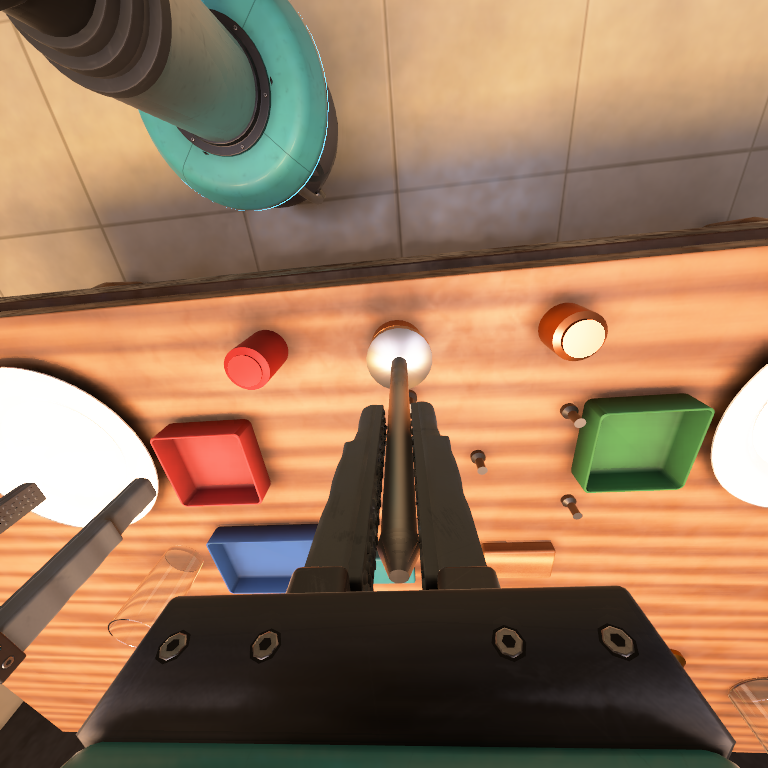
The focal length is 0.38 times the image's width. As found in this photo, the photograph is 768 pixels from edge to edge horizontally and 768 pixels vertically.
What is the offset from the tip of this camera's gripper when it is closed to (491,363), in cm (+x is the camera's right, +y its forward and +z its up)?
(10.9, 17.9, 4.0)

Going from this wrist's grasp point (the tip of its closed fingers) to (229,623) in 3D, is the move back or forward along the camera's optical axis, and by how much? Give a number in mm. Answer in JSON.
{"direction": "back", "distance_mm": 114}

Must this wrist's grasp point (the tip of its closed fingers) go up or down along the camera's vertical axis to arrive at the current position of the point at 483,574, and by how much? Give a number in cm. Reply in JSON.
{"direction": "down", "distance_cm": 2.2}

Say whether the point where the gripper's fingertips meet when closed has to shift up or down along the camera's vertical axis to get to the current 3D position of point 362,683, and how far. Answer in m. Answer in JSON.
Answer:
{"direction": "down", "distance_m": 0.023}

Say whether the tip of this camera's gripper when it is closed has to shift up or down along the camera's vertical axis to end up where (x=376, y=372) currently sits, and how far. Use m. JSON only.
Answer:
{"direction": "up", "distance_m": 0.027}

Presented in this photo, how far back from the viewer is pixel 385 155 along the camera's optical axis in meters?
0.91

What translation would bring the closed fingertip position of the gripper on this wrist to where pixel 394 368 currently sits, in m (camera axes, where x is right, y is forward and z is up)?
(0.000, 0.055, 0.029)

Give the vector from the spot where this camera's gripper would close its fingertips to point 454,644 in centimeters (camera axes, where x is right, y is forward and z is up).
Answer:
(0.3, -12.0, -2.1)

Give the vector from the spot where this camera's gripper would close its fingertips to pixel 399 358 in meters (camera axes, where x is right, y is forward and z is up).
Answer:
(0.004, 0.071, 0.037)

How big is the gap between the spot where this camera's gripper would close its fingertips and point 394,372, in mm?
55

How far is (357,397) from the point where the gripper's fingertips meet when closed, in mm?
209

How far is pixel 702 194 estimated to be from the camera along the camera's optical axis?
0.92 m

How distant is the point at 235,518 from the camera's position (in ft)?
1.55

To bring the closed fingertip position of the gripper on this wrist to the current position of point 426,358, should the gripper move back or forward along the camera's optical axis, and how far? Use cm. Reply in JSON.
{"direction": "forward", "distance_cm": 8.0}

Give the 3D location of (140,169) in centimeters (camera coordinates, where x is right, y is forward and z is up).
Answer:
(-72.9, 95.6, 64.2)

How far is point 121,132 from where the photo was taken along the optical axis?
3.012ft

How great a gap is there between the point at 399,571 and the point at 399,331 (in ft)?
0.58

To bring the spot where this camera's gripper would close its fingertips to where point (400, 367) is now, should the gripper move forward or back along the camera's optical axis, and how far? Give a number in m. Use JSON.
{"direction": "forward", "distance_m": 0.054}
